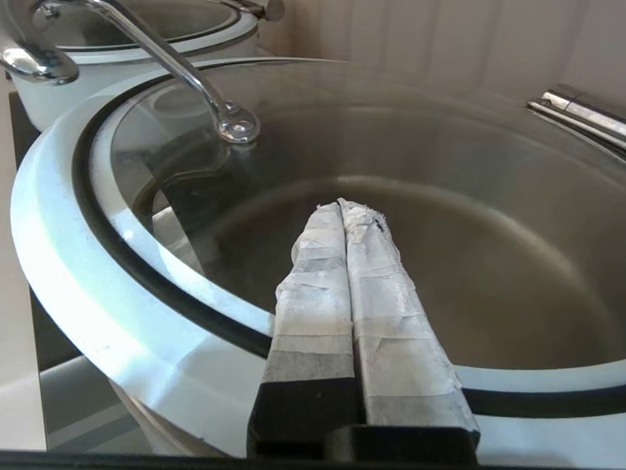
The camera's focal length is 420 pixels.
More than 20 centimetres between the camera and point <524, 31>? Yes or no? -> yes
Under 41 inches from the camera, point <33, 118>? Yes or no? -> yes
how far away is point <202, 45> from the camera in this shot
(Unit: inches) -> 17.5 inches
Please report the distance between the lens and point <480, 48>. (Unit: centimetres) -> 37.8 centimetres
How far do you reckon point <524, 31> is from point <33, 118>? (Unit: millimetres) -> 518 millimetres
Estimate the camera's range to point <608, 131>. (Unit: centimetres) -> 29.3 centimetres
